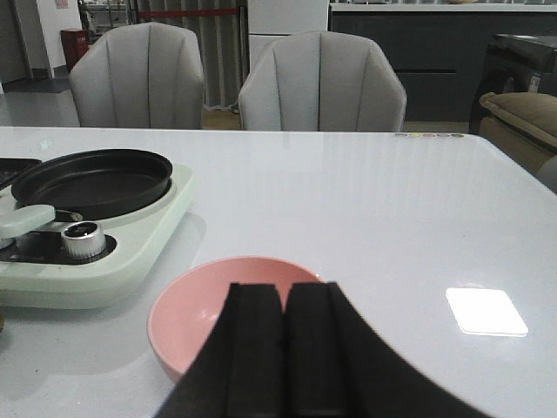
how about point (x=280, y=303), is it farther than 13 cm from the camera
no
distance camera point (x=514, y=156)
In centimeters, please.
Roughly 138.5 cm.
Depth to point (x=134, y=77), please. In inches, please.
About 62.4 in from the camera.
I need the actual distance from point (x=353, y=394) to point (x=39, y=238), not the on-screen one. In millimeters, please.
Estimated: 393 mm.
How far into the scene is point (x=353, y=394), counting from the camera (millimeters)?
Roughly 72 mm.
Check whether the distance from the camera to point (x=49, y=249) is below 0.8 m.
yes
